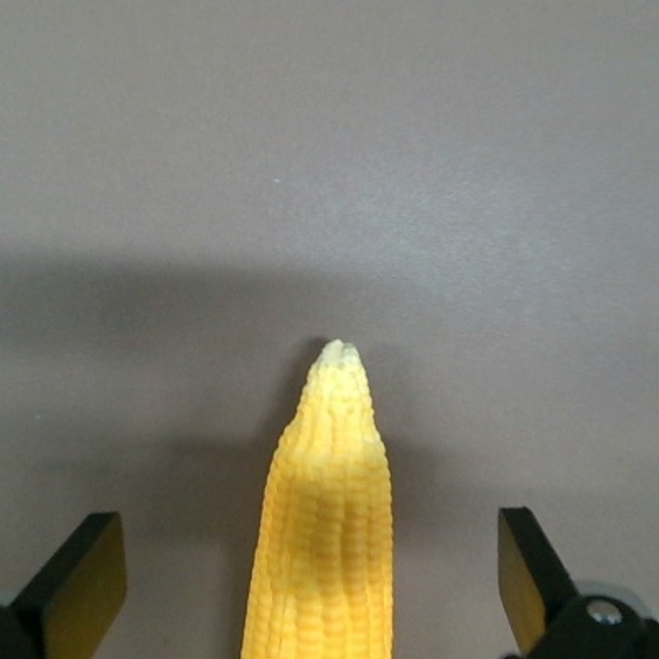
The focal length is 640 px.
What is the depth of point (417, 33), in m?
0.217
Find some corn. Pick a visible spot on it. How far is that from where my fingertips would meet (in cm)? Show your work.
Where the fingertips would meet: at (313, 518), depth ≈ 16.4 cm
Corn: at (320, 592), depth ≈ 17.6 cm
Forward = object depth − fingertip depth = 17.6 − 16.4 = 1.2 cm
Right of the fingertips ≈ 0.1 cm
Down from the fingertips ≈ 2.5 cm
Straight-line distance = √(forward² + right² + down²) = √(1.2² + 0.1² + 2.5²) = 2.8 cm
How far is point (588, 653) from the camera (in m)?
0.094
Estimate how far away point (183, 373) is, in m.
0.216
